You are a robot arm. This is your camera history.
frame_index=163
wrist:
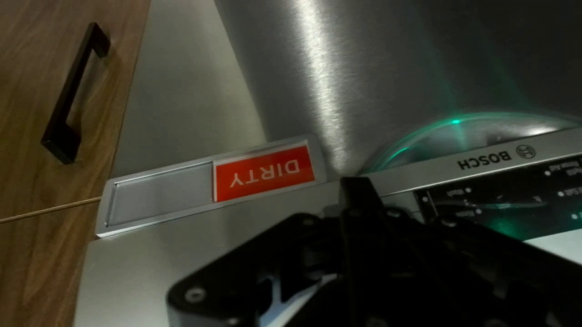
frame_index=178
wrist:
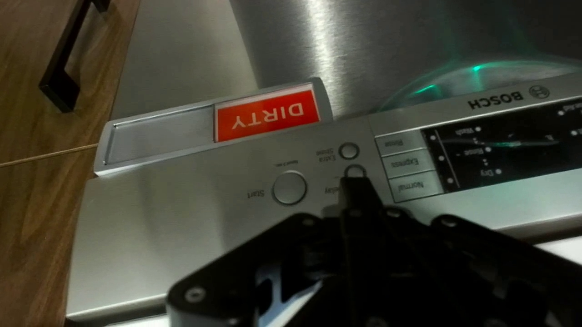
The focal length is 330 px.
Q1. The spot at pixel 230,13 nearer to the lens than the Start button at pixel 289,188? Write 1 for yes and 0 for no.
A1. 0

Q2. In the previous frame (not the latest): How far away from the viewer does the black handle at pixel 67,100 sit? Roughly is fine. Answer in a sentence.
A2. The black handle at pixel 67,100 sits about 350 millimetres away.

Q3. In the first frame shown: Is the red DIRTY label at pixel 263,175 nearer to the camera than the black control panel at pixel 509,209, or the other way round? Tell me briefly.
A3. The black control panel.

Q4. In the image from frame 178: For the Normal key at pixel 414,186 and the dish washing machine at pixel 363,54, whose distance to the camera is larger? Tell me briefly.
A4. Probably the dish washing machine.

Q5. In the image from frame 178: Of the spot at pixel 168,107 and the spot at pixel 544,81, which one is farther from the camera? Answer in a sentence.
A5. The spot at pixel 168,107 is farther.

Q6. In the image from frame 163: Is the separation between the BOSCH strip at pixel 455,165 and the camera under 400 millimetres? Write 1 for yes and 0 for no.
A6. 1

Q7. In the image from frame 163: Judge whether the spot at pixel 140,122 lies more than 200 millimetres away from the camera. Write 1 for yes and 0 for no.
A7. 1

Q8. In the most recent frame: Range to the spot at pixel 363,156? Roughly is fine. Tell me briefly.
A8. About 209 millimetres from the camera.

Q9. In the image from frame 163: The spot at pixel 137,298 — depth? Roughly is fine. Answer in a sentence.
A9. It's roughly 213 millimetres from the lens.

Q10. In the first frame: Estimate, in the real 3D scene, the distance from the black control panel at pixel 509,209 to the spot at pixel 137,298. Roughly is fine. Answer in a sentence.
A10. They're about 240 millimetres apart.

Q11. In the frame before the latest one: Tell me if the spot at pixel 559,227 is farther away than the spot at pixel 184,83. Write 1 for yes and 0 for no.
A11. 0

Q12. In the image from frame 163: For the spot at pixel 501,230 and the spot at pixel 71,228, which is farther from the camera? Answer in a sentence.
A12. The spot at pixel 71,228 is further away.

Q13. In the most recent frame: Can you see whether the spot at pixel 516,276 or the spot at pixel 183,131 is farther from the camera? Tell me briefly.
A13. The spot at pixel 183,131.

